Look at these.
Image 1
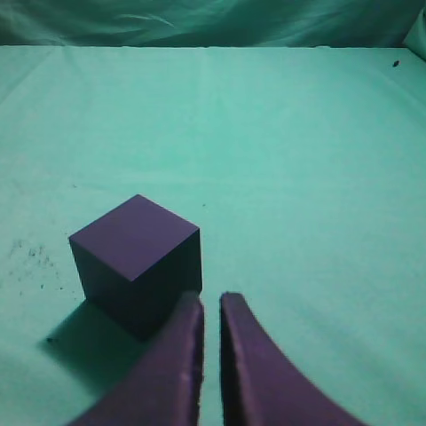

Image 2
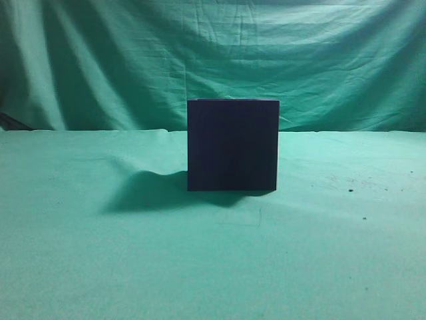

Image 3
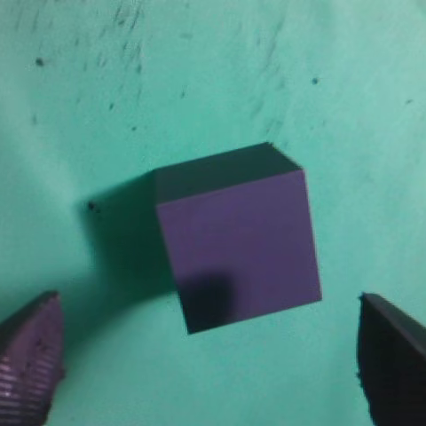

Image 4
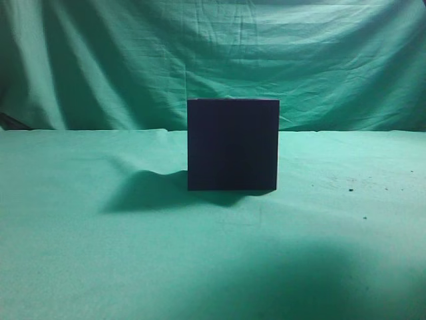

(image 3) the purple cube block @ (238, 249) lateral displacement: 0.013 m right.
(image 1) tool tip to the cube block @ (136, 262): 0.118 m.
